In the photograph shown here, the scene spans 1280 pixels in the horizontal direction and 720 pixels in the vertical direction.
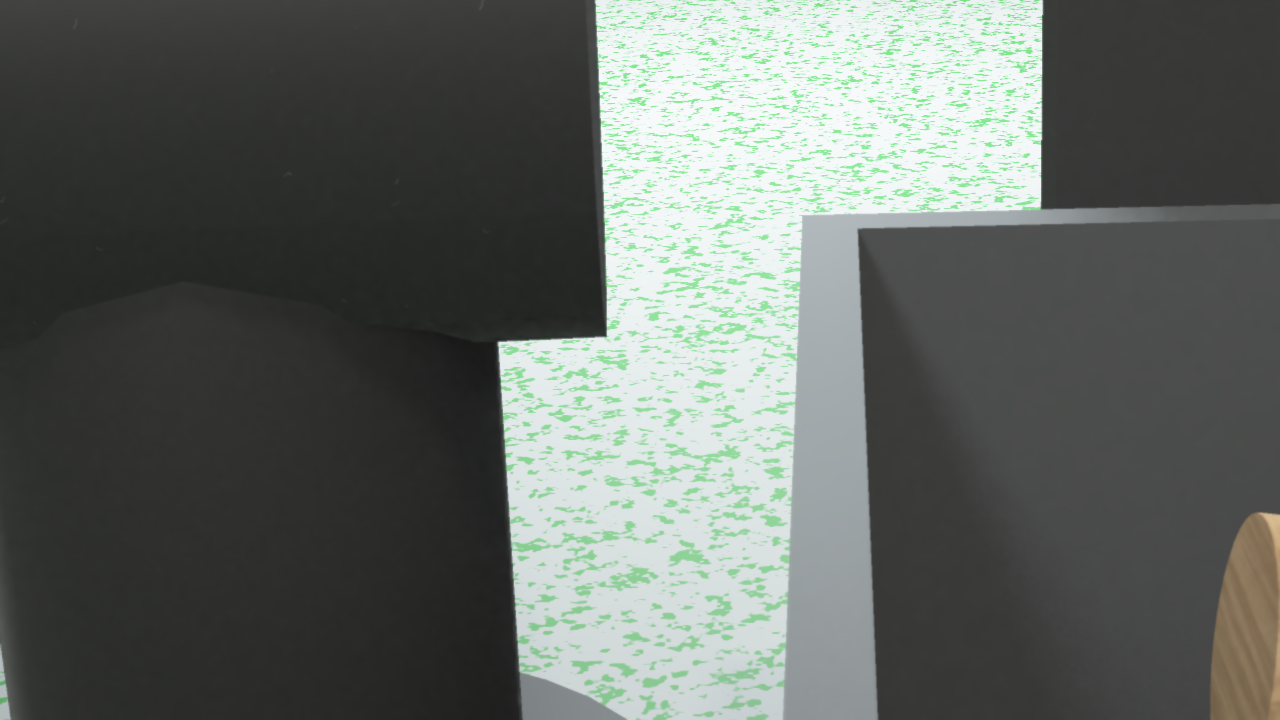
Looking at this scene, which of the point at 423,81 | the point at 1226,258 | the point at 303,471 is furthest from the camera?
the point at 1226,258

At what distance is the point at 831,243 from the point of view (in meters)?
0.404

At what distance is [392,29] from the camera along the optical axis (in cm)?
31.0

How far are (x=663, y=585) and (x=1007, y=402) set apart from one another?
0.170m

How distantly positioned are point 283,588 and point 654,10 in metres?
0.942

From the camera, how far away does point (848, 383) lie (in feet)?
1.110

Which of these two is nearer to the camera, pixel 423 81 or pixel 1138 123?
pixel 423 81

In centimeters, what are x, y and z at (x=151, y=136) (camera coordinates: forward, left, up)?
(31.5, 6.2, 2.8)

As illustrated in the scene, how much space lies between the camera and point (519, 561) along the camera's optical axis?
0.592m

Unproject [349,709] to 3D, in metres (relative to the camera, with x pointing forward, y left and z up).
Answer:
(0.356, 0.042, -0.050)

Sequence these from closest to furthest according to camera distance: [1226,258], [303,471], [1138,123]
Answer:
[303,471] < [1226,258] < [1138,123]

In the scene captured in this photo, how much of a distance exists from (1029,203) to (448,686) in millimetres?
548

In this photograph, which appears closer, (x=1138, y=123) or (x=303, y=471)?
(x=303, y=471)

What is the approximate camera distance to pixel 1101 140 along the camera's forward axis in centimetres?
45.8

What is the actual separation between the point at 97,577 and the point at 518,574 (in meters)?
0.241

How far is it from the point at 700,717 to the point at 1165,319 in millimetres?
146

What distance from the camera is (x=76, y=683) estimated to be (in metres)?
0.359

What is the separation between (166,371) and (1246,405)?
0.606 ft

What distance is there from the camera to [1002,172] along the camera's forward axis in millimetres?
922

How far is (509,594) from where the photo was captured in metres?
0.382

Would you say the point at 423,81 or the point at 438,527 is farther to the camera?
the point at 438,527

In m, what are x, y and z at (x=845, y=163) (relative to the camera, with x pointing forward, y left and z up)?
(0.946, -0.078, 0.075)

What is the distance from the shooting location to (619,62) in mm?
1144
